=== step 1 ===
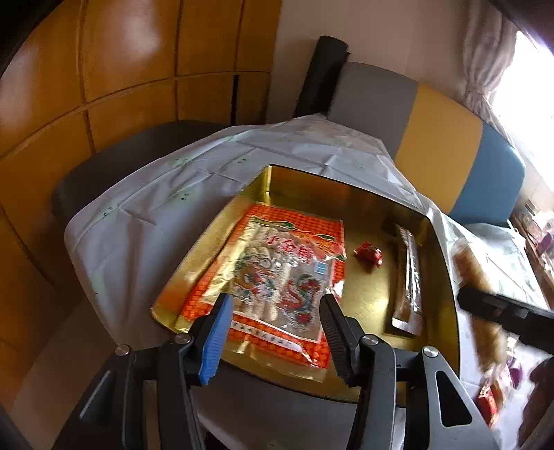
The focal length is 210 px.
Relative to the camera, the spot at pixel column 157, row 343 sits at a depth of sixteen centimetres.
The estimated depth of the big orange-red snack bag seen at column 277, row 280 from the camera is twenty-one centimetres.
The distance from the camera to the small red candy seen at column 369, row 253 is twenty-five centimetres.
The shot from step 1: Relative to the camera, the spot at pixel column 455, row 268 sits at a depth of twenty-seven centimetres.
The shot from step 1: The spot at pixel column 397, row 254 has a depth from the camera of twenty-eight centimetres.
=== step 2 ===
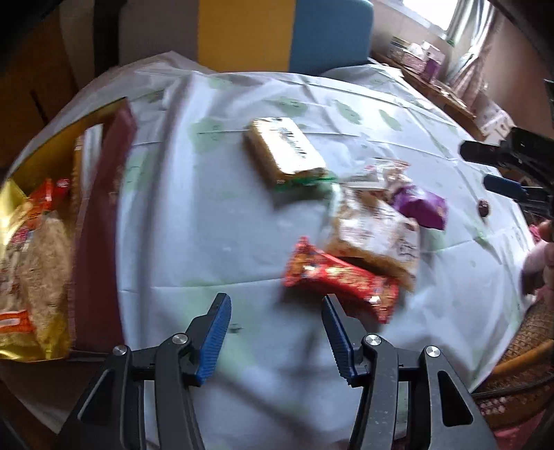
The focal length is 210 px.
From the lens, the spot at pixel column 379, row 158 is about twenty-three centimetres away.
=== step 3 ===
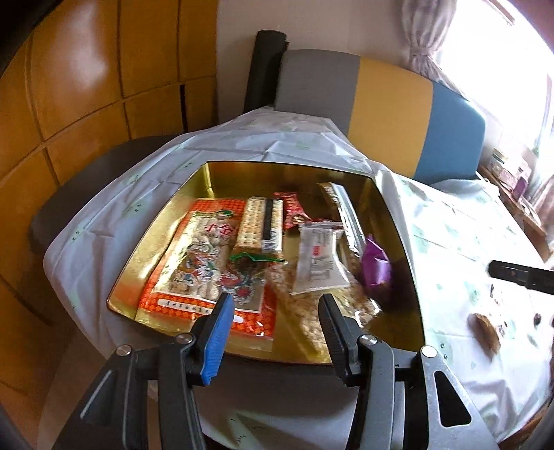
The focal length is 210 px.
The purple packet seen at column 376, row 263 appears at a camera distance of nineteen centimetres.
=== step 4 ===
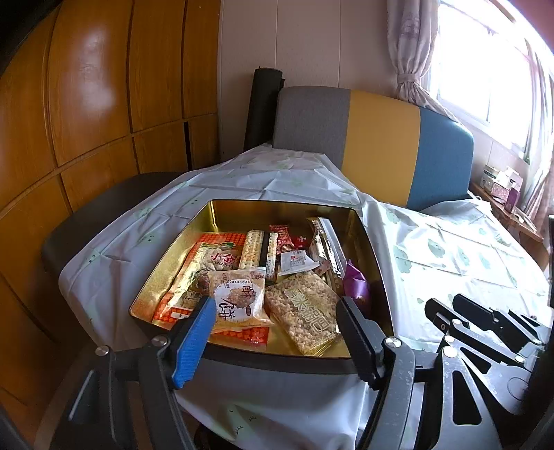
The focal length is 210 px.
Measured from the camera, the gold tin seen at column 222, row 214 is forty centimetres away.
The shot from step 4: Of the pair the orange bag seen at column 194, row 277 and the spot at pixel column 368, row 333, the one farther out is the orange bag seen at column 194, row 277.
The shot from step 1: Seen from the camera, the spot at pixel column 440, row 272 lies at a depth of twenty-one centimetres.
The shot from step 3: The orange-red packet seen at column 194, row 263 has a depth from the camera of twenty-two centimetres.
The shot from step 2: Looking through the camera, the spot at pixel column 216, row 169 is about eighteen centimetres away.
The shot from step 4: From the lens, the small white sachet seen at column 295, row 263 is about twenty-seven centimetres away.
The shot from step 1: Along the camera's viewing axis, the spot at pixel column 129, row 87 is forty-five centimetres out.
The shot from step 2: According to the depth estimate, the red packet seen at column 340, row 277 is thirteen centimetres from the camera.
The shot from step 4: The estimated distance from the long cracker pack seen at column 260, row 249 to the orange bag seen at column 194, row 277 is ten centimetres.
